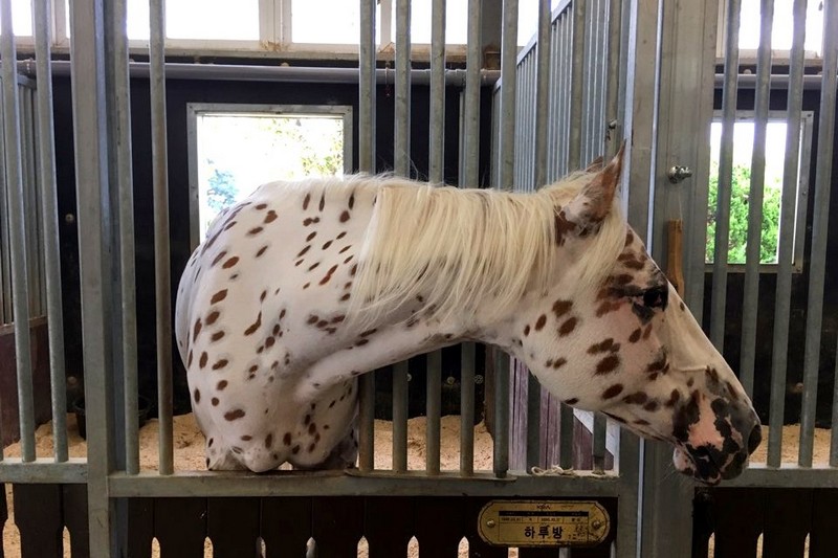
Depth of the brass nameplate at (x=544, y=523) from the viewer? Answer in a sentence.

It's 2.13 m away.

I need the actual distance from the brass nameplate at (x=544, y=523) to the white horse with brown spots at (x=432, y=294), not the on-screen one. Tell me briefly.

0.72 m

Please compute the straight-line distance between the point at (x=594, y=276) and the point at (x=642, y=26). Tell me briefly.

Approximately 0.69 m.

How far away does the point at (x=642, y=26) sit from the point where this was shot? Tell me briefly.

Maybe 2.06 m.

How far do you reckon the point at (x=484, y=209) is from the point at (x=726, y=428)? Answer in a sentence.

The distance is about 0.71 m.

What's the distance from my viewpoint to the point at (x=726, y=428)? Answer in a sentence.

The depth is 1.82 m.

